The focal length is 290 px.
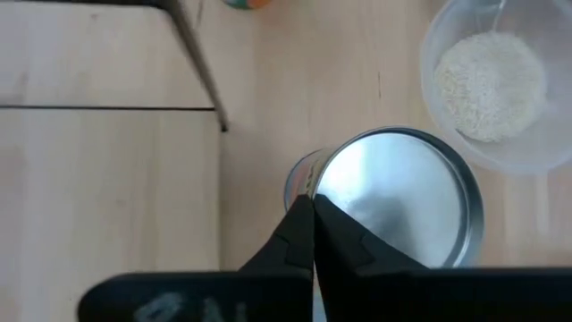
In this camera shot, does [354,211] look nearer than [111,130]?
Yes

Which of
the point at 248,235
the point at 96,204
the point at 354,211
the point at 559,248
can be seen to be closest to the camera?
the point at 354,211

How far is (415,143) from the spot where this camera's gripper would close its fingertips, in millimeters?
56

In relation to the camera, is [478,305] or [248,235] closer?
[478,305]

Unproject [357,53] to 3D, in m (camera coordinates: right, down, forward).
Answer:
(0.068, -0.099, 0.267)

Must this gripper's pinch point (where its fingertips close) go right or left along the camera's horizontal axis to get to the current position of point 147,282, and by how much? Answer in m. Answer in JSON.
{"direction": "left", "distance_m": 0.027}

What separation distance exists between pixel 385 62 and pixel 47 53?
0.296 meters

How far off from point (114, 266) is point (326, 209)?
171 millimetres

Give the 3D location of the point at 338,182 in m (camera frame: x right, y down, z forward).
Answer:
(0.022, 0.009, 0.122)

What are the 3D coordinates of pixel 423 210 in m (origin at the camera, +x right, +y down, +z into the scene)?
(0.061, 0.022, 0.126)

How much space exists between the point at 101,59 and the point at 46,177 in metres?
0.112

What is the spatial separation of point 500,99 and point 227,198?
26.2 cm

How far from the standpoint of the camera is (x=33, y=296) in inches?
7.26

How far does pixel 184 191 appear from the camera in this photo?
200 millimetres

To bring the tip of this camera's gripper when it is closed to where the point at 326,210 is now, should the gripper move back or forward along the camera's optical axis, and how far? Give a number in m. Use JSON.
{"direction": "back", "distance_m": 0.021}

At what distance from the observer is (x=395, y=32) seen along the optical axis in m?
0.272

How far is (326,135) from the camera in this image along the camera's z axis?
10.18 inches

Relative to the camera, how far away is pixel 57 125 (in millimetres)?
195

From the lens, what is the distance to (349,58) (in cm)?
26.6

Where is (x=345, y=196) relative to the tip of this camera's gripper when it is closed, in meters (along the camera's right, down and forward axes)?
(0.015, -0.003, 0.013)

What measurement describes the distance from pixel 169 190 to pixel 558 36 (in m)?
0.346

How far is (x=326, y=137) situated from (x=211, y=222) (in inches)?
4.85

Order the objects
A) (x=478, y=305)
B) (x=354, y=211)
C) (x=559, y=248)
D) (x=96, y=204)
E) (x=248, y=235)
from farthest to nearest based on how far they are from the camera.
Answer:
(x=559, y=248), (x=248, y=235), (x=96, y=204), (x=354, y=211), (x=478, y=305)

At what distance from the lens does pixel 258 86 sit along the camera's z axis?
25.6cm

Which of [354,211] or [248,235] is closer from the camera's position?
[354,211]

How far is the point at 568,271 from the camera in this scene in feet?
0.114

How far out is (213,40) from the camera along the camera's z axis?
25.5 centimetres
